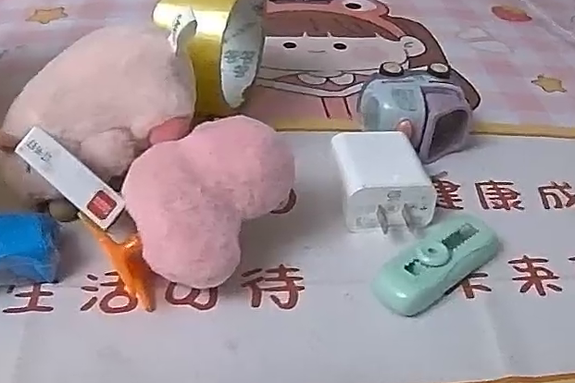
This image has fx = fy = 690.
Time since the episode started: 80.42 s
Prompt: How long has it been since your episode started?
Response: 80.42 s

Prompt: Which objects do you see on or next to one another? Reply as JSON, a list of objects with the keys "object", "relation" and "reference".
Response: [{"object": "white charger", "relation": "on", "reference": "mat"}, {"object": "mint green object", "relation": "next to", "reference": "white charger"}, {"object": "yellow tape roll", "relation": "next to", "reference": "pale pink plush toy"}]

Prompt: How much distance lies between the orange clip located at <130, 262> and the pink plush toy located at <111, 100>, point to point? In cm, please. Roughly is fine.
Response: Approx. 7 cm.

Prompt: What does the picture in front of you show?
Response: It shows plush toys, a white plug-in charger, a roll of yellow tape, a toy vehicle and other small items on a mat with a cartoon girl and Chinese characters.

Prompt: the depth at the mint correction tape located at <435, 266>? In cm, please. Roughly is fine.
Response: Approx. 30 cm.

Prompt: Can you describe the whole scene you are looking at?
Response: Several small objects are spread over a mat printed with a cartoon girl and red Chinese characters. Pink plush items, a yellow tape roll, an orange object and something blue are on the left. On the right are a white charger, a mint green object with a sliding part, and a toy vehicle tipped over.

